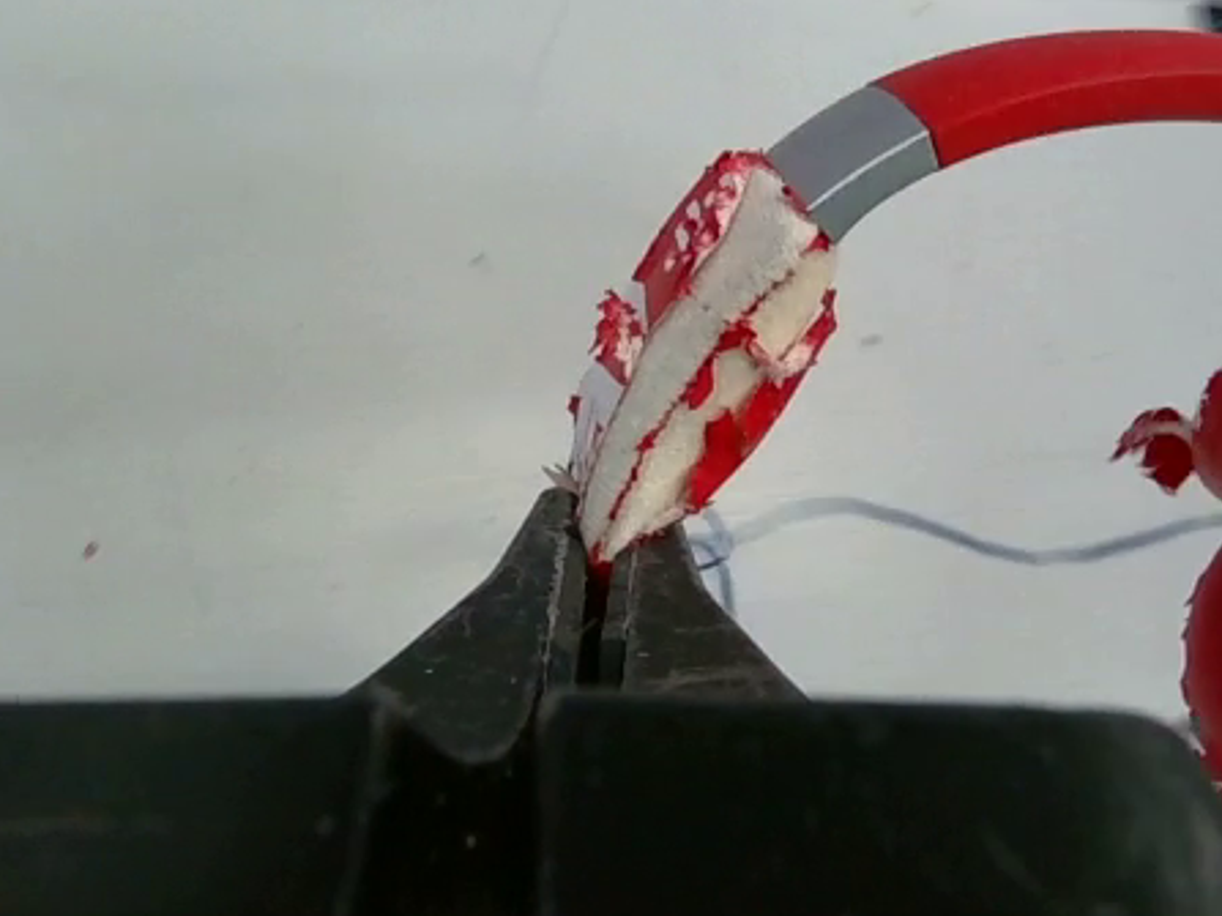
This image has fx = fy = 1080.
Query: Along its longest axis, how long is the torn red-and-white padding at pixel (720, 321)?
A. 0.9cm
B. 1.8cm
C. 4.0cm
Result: C.
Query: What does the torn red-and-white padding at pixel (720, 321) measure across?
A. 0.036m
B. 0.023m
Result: B.
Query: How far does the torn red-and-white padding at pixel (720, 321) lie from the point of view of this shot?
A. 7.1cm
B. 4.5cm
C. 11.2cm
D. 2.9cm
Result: C.
